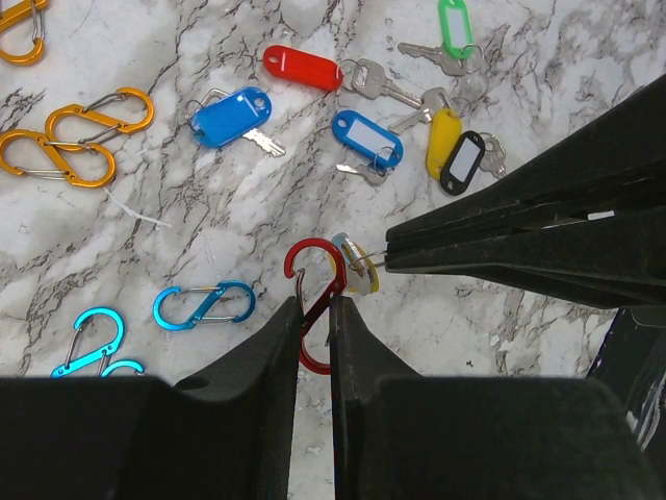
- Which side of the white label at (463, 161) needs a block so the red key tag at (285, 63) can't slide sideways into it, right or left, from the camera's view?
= left
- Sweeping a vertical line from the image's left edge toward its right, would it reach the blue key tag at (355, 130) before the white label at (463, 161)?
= yes
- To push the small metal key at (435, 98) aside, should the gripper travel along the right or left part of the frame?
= right
